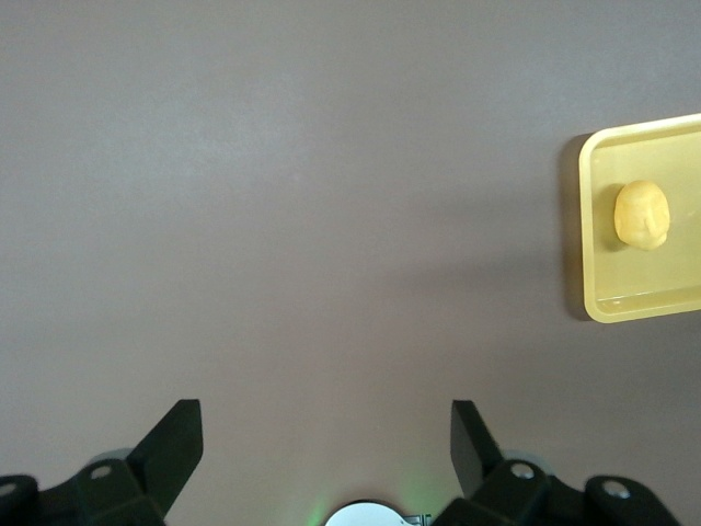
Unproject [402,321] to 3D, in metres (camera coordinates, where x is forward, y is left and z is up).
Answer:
(0.616, -0.071, -0.078)

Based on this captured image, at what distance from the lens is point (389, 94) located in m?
0.55

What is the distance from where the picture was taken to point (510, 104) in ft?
1.80

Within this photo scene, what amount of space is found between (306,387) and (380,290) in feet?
0.62

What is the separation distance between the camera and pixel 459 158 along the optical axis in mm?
564

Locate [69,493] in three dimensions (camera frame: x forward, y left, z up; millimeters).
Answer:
(102, 69, -55)

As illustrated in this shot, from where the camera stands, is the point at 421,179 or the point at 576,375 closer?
the point at 421,179

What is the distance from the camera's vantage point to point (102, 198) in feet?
1.93

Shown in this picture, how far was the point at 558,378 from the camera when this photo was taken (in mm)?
630

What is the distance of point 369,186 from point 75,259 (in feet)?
1.43

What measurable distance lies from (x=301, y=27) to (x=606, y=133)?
0.41 m

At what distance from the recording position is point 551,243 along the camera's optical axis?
0.59m

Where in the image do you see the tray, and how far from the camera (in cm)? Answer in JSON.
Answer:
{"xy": [582, 242], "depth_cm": 56.8}

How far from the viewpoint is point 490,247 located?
58.9 centimetres

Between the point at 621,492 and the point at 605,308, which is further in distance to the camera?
the point at 605,308

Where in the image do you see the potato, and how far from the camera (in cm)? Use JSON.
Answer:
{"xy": [642, 214], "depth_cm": 52.2}

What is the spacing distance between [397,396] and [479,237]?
0.27m

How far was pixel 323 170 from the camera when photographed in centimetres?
57.1

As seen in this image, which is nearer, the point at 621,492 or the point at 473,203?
the point at 621,492
